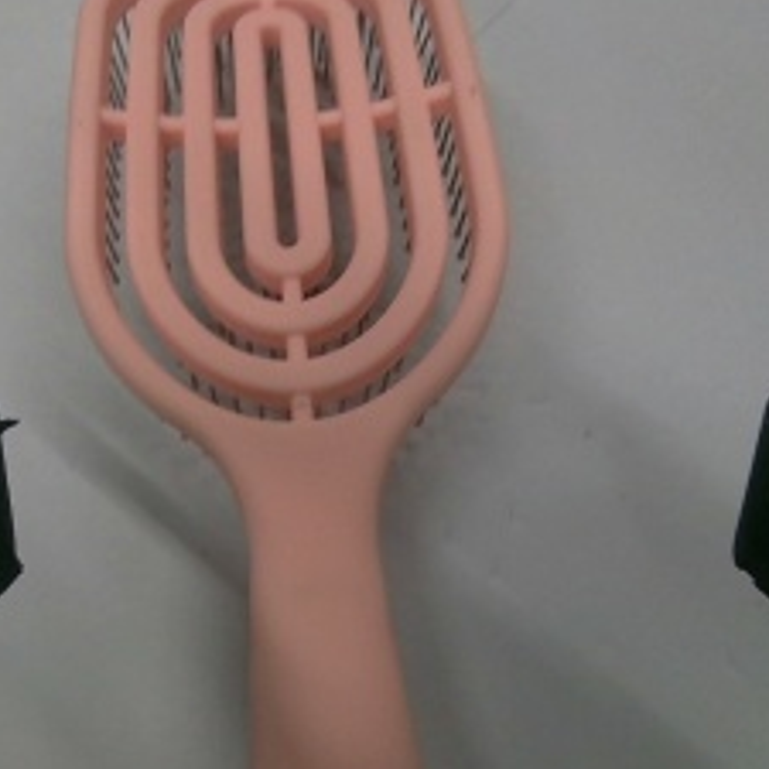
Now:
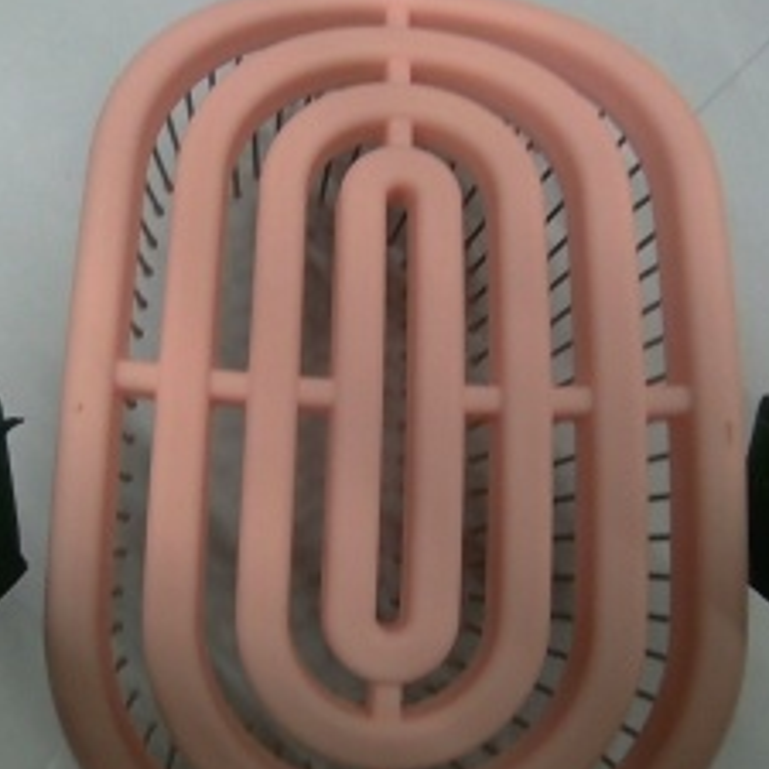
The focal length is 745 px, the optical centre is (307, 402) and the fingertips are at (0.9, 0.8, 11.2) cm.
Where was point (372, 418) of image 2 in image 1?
[262, 137]
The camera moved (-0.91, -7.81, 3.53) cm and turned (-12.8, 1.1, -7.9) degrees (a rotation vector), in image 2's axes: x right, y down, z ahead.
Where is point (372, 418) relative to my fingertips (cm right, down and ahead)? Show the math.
Match in image 1: (262, 137)
Lens distortion: small
With the camera's turn undone = (262, 137) rotated by (12.8, -1.1, 7.9) degrees = (295, -76)
Disparity in y = -76 - 418 = -494 px
Pixels from centre = -76 - 402 = -478 px
Depth = (focal length * move down - pixels from centre * move ahead) / disparity = (745 * (-7.81) - (-478) * 3.53) / (-494) = (-5818.45 - (-1687.34)) / (-494) = -4131.11 / (-494) = 8.4 cm
Right of the camera = (x - centre x) * depth / focal length = (372 - 307) * 8.4 / 745 = 0.7 cm
Down from the camera = (y - centre y) * depth / focal length = (418 - 402) * 8.4 / 745 = 0.2 cm
Offset = (right, down, depth) - fingertips = (0.7, 0.2, 8.4) - (0.9, 0.8, 11.2) = (-0.2, -0.6, -2.8) cm
Between the fingers? maybe
